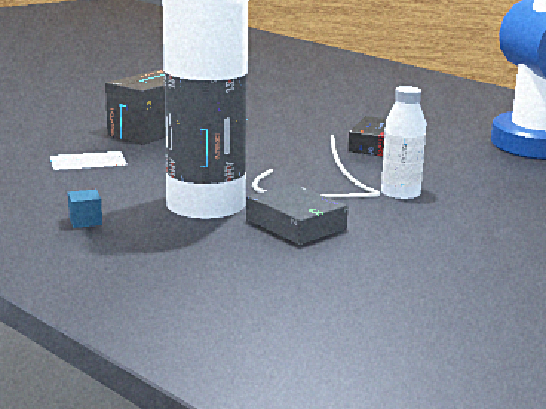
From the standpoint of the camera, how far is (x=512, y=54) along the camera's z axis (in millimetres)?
1270

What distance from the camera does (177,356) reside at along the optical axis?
0.764 meters

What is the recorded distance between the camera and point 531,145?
1.249 metres

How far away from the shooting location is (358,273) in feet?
2.986

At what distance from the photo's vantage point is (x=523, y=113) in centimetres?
127.4

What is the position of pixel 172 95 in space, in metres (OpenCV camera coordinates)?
(-0.104, -0.115, 0.999)

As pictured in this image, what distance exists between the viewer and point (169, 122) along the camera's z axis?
1015 mm

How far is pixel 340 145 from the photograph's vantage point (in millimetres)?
1289

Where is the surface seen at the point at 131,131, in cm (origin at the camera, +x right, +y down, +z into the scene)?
(-18.7, -9.8, 127.5)

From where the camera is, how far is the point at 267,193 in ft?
3.383

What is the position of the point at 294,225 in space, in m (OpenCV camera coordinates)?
(0.022, 0.022, 0.971)

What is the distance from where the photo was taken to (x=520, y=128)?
50.12 inches
